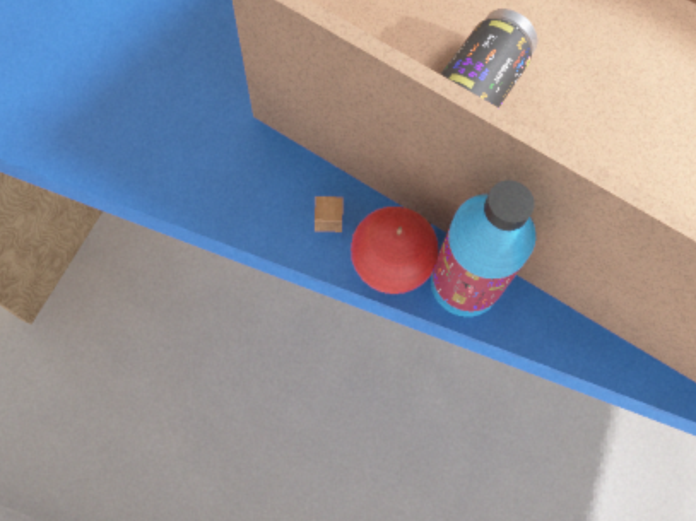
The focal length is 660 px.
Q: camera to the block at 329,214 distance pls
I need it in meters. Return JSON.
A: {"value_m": 0.546}
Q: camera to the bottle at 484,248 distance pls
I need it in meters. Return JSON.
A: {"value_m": 0.432}
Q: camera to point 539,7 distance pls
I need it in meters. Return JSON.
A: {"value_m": 0.662}
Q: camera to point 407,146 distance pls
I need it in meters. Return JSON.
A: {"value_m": 0.490}
